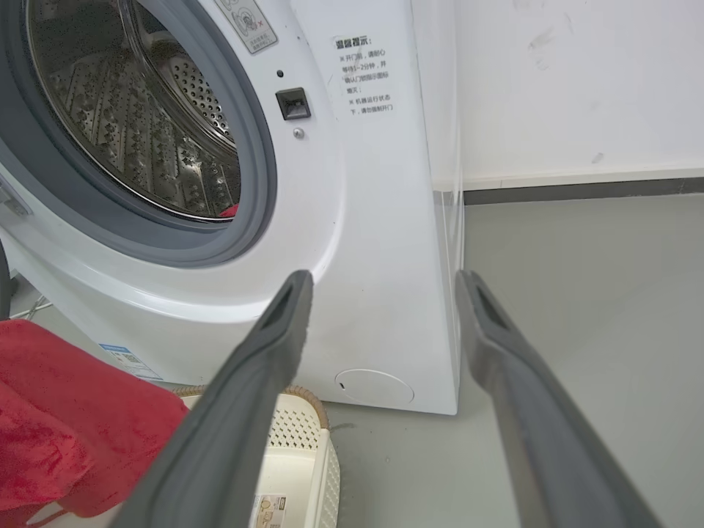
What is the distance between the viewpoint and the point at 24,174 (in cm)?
42.2

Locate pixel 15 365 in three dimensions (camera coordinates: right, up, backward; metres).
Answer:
(-0.212, -0.064, -0.233)

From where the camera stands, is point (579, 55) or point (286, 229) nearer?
point (286, 229)

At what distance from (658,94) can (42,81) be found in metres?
1.023

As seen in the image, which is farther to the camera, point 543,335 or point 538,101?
point 538,101

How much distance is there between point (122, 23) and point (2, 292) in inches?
19.01

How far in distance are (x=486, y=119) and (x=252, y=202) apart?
0.663 metres

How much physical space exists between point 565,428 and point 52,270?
2.086 feet

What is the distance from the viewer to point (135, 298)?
520 millimetres

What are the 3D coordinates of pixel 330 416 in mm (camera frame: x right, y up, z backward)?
(-36, -253, -604)

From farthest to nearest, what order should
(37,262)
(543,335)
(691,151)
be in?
(691,151) → (543,335) → (37,262)

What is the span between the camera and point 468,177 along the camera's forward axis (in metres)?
0.912

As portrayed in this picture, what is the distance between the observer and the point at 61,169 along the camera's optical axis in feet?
1.500

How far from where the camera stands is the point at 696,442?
1.409 ft

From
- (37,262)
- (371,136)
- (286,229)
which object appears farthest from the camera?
(37,262)

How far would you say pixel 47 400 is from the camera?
238 mm

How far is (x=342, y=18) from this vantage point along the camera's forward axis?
0.704 feet

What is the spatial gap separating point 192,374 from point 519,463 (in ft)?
2.179

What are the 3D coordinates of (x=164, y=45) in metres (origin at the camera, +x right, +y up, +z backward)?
(-0.354, 0.412, -0.689)

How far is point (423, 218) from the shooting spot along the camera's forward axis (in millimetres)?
297

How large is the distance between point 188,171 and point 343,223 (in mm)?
523

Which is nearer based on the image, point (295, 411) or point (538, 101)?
point (295, 411)

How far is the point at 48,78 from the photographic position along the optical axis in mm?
444
